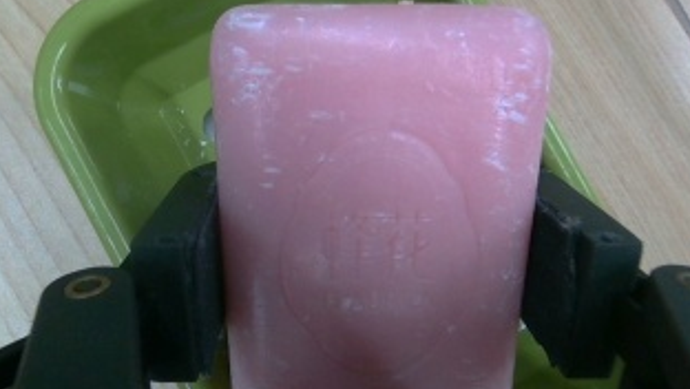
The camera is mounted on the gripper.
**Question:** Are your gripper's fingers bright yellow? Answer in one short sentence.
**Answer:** No, they are black.

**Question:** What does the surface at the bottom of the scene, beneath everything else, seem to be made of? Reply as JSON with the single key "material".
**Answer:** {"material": "wood or a wood-look laminate"}

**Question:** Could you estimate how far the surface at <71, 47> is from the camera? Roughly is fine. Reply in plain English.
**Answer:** Roughly 92 millimetres.

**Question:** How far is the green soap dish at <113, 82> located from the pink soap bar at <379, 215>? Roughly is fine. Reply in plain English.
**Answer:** Roughly 68 millimetres.

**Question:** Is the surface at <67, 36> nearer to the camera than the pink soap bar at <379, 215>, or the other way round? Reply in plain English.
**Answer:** The pink soap bar at <379, 215>, it seems.

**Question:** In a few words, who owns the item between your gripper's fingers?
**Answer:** Can't tell from the photo.

